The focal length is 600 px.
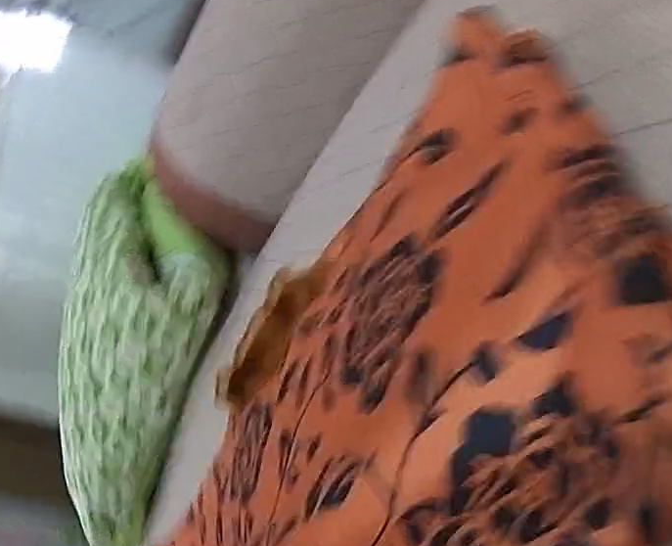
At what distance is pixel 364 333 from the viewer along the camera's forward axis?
263 mm

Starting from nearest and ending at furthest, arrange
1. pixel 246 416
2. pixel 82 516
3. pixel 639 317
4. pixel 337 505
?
pixel 639 317
pixel 337 505
pixel 246 416
pixel 82 516

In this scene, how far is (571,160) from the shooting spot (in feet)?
0.566

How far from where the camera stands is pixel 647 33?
206 mm

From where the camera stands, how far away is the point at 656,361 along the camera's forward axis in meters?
0.111

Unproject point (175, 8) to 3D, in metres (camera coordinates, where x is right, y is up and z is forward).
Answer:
(-0.229, 0.374, 0.761)

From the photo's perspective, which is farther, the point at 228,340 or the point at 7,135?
the point at 7,135

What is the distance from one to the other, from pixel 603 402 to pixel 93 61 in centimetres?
104.8

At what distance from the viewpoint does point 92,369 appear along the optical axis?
792mm

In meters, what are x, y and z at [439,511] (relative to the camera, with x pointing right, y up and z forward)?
(0.029, -0.067, 0.161)

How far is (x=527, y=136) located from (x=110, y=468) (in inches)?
30.97

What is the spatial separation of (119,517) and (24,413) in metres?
0.764

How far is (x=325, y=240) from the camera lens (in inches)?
19.13

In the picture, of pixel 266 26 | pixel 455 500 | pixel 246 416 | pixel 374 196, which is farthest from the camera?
pixel 266 26

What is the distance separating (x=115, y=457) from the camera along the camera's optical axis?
0.800 m

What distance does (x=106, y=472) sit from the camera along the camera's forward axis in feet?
2.649

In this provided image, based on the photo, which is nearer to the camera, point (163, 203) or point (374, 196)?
point (374, 196)

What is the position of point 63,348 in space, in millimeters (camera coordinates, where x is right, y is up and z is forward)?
(-430, -91, 881)

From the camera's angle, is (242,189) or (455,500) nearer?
(455,500)

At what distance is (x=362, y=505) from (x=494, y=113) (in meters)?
0.155

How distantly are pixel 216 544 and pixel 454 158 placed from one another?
28.9 cm

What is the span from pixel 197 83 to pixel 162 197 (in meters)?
0.196

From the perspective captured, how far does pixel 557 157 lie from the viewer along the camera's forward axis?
18.0cm
